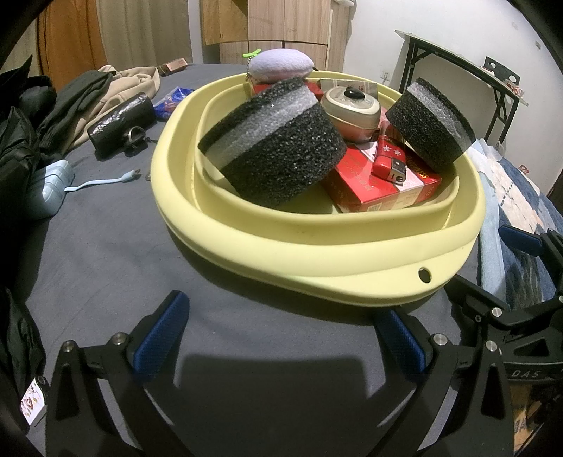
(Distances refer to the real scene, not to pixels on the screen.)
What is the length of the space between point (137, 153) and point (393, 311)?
0.821 feet

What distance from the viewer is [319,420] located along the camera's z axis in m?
0.073

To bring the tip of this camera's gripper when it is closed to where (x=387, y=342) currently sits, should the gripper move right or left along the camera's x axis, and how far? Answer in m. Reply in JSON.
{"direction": "right", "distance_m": 0.051}

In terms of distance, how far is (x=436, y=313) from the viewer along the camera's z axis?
102 mm

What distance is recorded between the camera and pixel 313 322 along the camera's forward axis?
102 mm

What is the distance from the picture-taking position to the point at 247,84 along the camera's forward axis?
0.198 metres

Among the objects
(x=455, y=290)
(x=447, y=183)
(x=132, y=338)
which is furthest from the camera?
(x=447, y=183)

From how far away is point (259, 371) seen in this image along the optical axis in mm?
87

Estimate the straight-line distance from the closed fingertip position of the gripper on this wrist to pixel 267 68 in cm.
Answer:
16.6

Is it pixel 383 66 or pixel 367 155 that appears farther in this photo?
pixel 383 66

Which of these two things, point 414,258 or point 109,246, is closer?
point 414,258

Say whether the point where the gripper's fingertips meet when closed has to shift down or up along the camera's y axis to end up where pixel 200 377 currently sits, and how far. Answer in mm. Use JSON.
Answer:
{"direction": "down", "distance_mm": 32}

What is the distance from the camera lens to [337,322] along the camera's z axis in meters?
0.102

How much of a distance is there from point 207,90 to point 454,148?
23.0cm

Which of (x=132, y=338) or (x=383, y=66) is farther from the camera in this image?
(x=383, y=66)

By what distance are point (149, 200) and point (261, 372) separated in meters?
0.139

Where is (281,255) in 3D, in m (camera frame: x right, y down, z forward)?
(-0.001, 0.006, 0.075)

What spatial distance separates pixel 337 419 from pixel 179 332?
0.087 meters

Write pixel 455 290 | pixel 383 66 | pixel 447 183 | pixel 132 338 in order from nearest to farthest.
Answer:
pixel 132 338 → pixel 455 290 → pixel 447 183 → pixel 383 66

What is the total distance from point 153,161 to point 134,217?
0.048 metres

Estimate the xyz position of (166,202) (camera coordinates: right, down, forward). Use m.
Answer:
(-0.054, -0.016, 0.090)

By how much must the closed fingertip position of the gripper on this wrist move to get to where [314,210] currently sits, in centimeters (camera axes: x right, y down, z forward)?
(1.9, -5.1, 0.3)

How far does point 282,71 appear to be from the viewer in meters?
0.132

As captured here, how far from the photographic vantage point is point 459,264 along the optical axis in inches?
2.98

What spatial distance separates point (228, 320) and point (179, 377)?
40mm

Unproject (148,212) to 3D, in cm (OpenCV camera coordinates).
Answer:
(-9.7, -1.7, 13.4)

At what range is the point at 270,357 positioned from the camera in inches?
3.58
